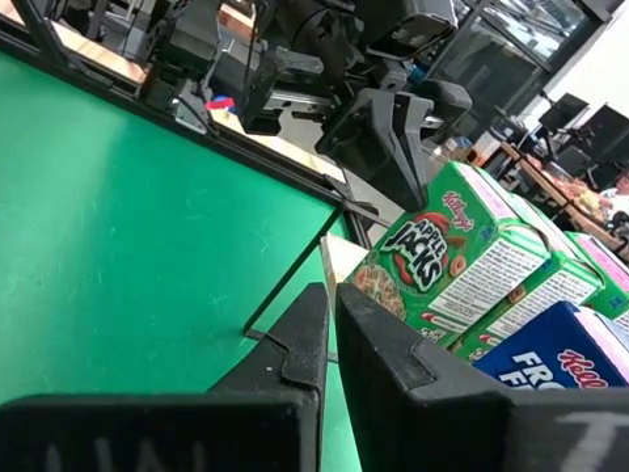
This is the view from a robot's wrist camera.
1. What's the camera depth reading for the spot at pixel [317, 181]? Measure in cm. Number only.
80.1
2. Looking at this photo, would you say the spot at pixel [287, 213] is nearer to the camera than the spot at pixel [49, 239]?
No.
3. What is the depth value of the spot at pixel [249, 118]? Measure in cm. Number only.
25.6
